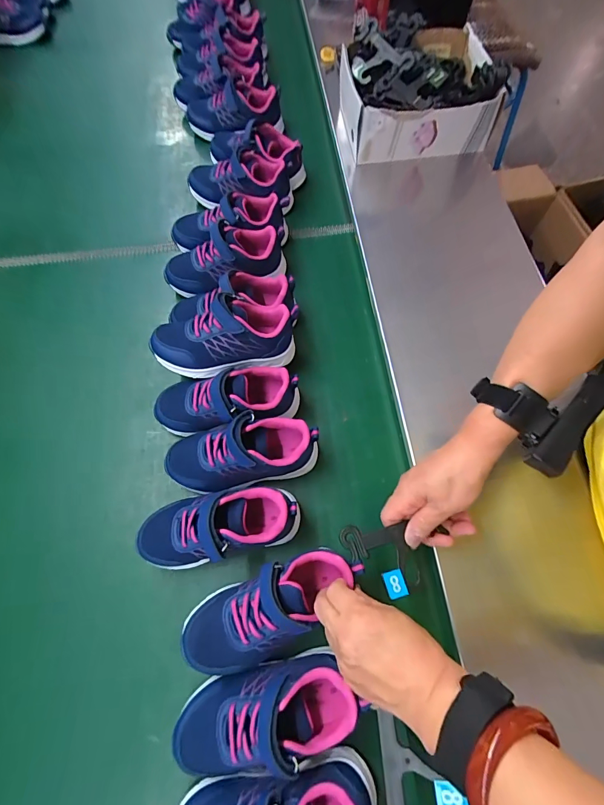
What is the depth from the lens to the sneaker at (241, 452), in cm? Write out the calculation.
Edges: (164, 464), (318, 437)
Actual span parallel to the image plane ≈ 17.8 cm
Span in the image = sqrt((318 - 164)^2 + (464 - 437)^2) = 156 px
Focal length ≈ 370 px
Distance from the camera = focal length * actual span / span in the image = 370 * 17.8 / 156 = 42.2 cm
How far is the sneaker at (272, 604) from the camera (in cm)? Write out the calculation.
Edges: (186, 660), (363, 567)
Actual span parallel to the image plane ≈ 18.7 cm
Span in the image = sqrt((363 - 186)^2 + (660 - 567)^2) = 200 px
Distance from the camera = focal length * actual span / span in the image = 370 * 18.7 / 200 = 34.6 cm
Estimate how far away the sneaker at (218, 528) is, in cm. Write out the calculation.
Edges: (136, 548), (299, 506)
Actual span parallel to the image plane ≈ 17.6 cm
Span in the image = sqrt((299 - 136)^2 + (548 - 506)^2) = 168 px
Distance from the camera = focal length * actual span / span in the image = 370 * 17.6 / 168 = 38.8 cm
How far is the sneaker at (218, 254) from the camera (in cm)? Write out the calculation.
Edges: (164, 274), (281, 243)
Actual span parallel to the image plane ≈ 17.2 cm
Span in the image = sqrt((281 - 164)^2 + (274 - 243)^2) = 121 px
Distance from the camera = focal length * actual span / span in the image = 370 * 17.2 / 121 = 52.6 cm
